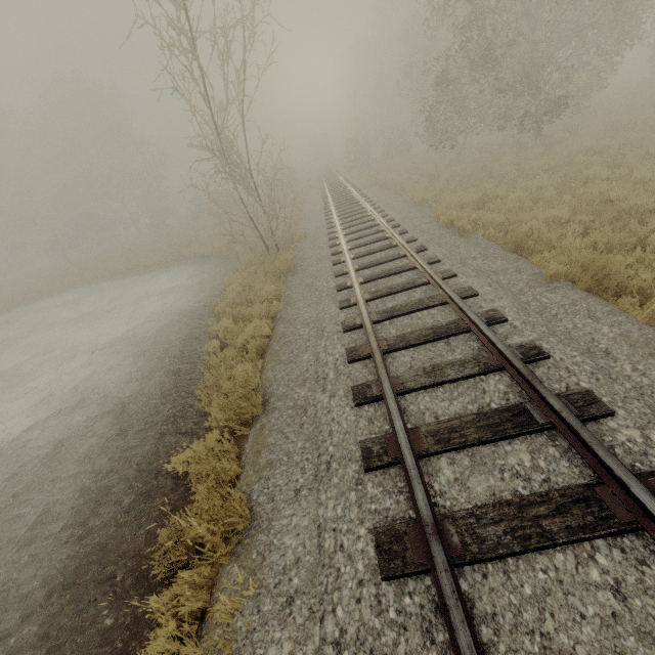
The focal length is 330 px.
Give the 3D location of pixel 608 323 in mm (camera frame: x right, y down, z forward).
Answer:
(3847, -49, 4484)

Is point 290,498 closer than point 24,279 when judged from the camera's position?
Yes

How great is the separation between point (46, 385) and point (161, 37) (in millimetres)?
10578

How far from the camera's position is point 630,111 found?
17422 mm

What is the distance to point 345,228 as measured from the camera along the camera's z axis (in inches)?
510

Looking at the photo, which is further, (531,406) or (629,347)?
(629,347)

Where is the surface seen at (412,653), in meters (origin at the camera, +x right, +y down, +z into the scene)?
(0.57, 2.18, 2.19)

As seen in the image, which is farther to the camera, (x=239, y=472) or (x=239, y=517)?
(x=239, y=472)

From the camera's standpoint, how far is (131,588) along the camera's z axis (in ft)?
12.8

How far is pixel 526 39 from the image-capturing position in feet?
45.1

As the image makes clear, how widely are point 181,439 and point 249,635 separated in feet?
12.8

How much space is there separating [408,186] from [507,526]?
18.0 meters

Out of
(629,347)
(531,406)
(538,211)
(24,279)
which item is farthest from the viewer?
(24,279)

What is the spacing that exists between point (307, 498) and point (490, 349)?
9.82ft

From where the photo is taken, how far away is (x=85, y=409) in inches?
321

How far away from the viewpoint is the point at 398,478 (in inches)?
129

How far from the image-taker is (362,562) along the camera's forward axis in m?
2.74

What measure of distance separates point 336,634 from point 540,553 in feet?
5.39

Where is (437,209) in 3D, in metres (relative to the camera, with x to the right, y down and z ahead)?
(4.12, -4.42, 12.25)

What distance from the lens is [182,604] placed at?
10.7ft

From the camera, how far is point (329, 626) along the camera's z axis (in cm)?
253

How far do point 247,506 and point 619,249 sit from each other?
325 inches

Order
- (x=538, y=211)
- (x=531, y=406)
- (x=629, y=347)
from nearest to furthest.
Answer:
1. (x=531, y=406)
2. (x=629, y=347)
3. (x=538, y=211)
